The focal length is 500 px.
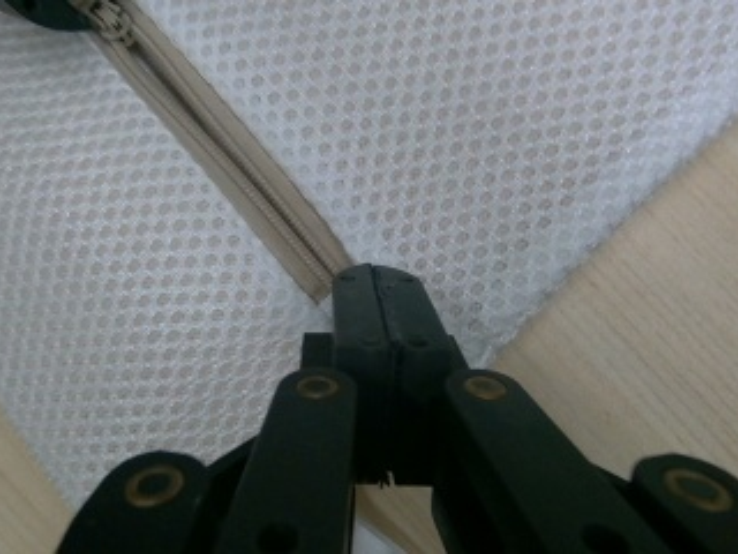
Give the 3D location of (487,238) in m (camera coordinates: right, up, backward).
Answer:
(0.027, 0.009, -0.116)

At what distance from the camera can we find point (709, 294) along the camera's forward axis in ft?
0.383

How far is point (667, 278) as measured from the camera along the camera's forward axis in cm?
11.7

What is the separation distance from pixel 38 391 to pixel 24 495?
0.085 feet

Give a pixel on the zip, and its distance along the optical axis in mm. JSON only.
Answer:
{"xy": [234, 148], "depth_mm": 116}

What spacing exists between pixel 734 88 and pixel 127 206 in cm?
14.0

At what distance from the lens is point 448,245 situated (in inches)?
4.55

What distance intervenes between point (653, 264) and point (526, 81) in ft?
0.163

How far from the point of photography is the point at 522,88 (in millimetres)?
117

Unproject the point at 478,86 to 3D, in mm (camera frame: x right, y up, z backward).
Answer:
(25, 44, -117)

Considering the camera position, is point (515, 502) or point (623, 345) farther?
point (623, 345)

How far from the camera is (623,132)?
116 mm

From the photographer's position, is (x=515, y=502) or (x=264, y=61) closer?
(x=515, y=502)

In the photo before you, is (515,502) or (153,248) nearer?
(515,502)

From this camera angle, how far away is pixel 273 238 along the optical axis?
116 mm

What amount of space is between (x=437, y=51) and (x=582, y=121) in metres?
0.036

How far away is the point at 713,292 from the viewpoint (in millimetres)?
117

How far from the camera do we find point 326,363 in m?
0.079
